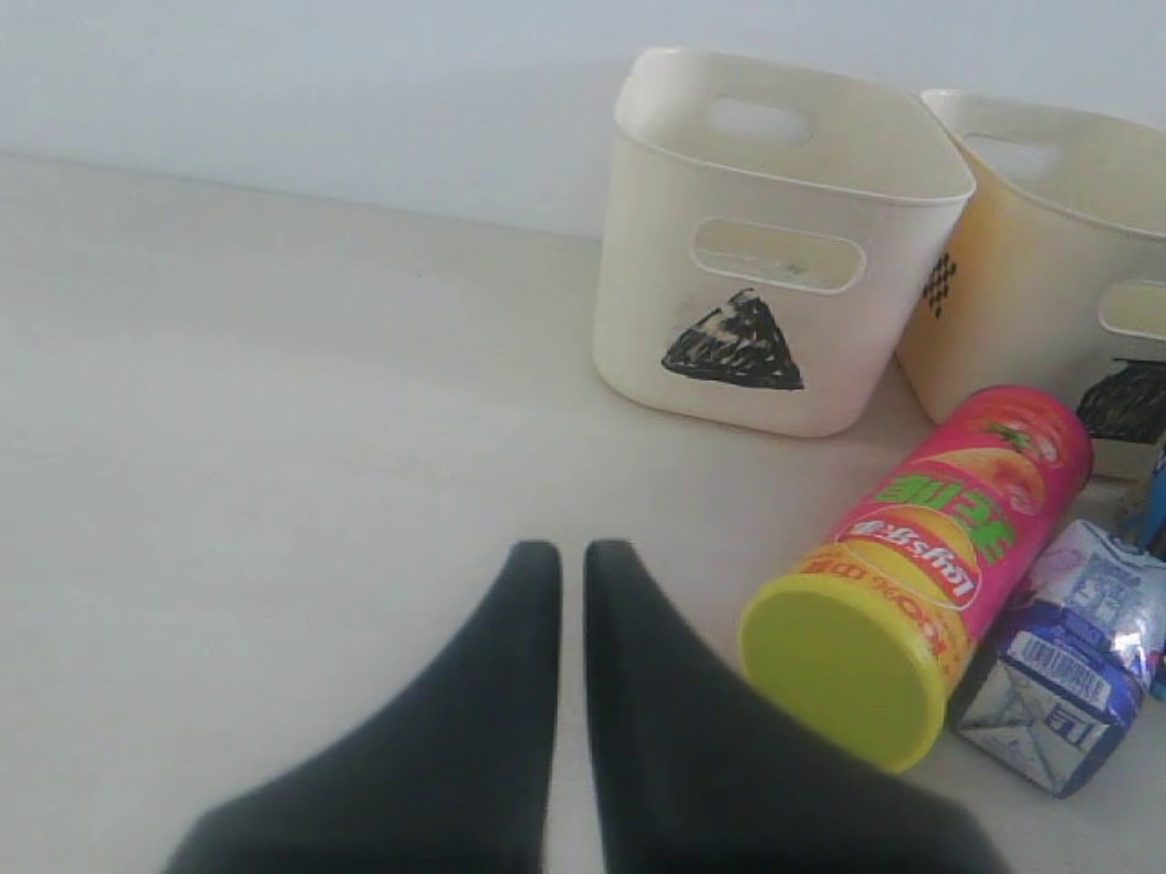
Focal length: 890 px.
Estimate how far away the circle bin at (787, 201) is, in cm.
42.9
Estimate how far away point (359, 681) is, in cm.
31.8
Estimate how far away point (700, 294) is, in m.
0.436
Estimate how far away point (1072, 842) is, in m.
0.309
